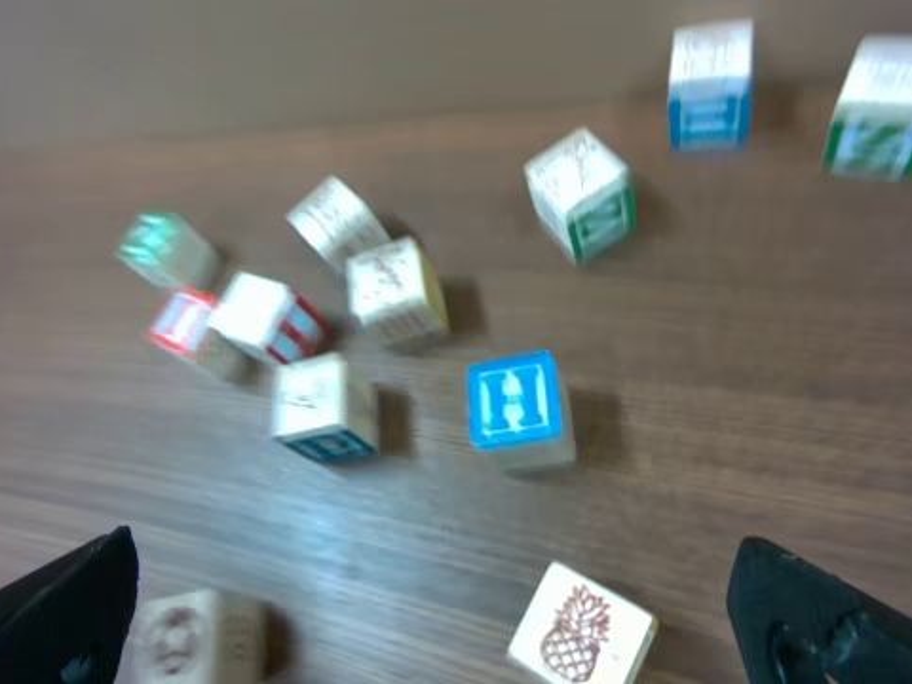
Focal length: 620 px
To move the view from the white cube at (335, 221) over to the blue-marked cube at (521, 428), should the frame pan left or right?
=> right
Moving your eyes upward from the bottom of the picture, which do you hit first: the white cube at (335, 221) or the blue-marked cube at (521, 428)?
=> the blue-marked cube
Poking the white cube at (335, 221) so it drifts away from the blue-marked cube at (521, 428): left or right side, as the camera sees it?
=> right
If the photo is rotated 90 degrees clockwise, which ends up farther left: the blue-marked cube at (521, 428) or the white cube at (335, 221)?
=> the blue-marked cube
